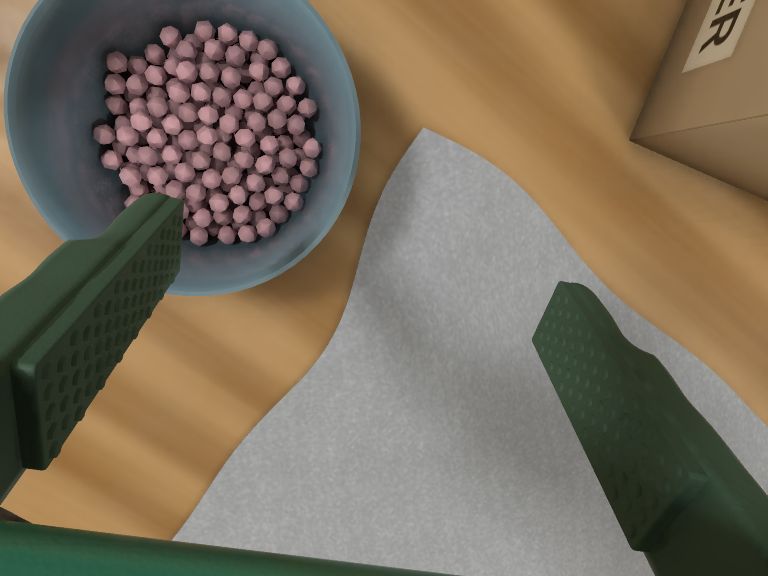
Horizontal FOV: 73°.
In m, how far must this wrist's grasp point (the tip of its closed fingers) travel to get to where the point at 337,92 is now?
0.091

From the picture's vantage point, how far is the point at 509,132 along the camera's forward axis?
0.260m

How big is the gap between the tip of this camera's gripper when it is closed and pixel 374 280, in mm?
118

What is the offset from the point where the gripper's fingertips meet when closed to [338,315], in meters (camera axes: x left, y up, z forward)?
(0.020, -0.018, 0.120)

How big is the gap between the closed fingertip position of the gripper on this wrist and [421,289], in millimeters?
124

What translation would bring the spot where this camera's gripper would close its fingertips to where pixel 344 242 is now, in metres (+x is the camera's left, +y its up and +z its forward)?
(0.017, 0.020, 0.114)

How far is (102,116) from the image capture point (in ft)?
0.721

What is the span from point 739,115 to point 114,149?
0.830ft

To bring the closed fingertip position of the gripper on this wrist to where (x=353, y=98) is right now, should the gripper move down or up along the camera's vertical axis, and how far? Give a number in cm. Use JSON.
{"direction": "up", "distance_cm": 6.7}

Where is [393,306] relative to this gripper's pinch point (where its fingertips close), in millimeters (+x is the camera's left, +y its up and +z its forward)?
(-8, -13, 121)

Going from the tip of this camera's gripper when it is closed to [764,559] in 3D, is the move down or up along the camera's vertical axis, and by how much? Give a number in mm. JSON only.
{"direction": "down", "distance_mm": 44}

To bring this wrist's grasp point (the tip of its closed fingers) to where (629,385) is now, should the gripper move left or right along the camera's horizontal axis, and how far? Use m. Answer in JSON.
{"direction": "right", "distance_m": 0.055}

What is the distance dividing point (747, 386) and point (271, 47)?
31.6 cm

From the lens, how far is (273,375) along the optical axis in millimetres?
268

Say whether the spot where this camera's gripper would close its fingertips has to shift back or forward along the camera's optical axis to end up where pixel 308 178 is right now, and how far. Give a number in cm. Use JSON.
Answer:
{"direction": "forward", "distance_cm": 9.0}

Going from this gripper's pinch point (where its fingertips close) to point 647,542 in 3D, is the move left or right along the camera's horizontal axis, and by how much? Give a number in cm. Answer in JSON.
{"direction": "right", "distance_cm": 5.3}

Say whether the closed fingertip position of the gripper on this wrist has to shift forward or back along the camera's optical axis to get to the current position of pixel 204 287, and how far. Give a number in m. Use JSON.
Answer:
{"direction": "forward", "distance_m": 0.050}

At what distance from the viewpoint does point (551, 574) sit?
308 millimetres

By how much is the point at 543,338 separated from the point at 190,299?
0.584ft

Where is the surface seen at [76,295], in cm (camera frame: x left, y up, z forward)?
(5.3, -0.1, 8.9)
